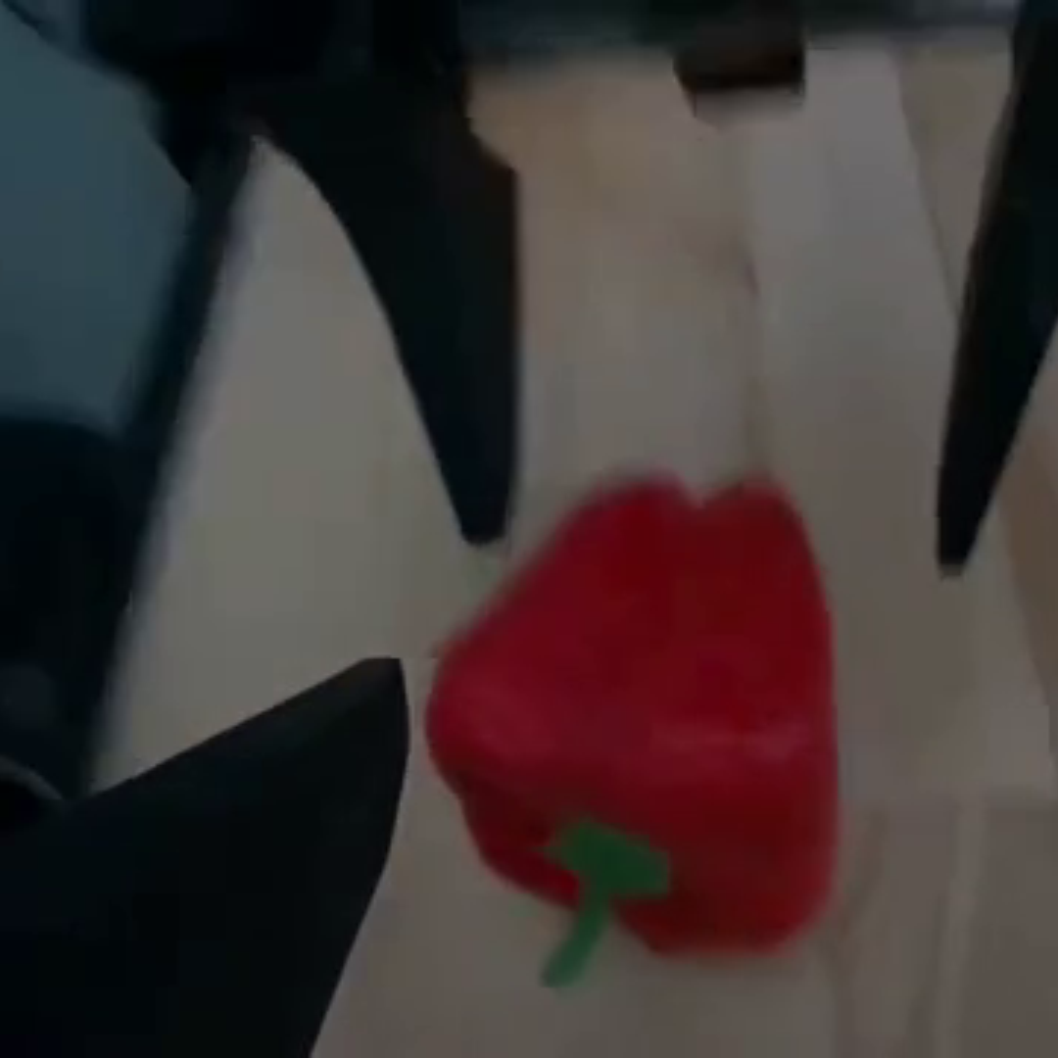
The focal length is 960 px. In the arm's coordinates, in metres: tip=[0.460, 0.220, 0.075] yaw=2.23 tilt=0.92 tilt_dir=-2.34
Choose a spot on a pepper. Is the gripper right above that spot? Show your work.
Pepper: pixel (648, 706)
Going straight down, the gripper lands at: (766, 753)
Error right in the picture ≈ -0.016 m
Error up in the picture ≈ 0.007 m
Picture right, in the arm's axes = (cos(yaw), sin(yaw)) = (cos(2.23), sin(2.23)) = (-0.612, 0.790)
Picture up, in the arm's axes = (-sin(yaw), cos(yaw)) = (-0.790, -0.612)
Move = error right × picture right + error up × picture up = -0.016 × (-0.612, 0.790) + 0.007 × (-0.790, -0.612) = (0.004, -0.017) m
Goal = tip + move = (0.460, 0.220) + (0.004, -0.017) = (0.464, 0.203) m
Length of the move = √(0.004² + (-0.017)²) = 0.017 m
Lined up (within 0.02 m)? 0.017 < 0.02, so yes
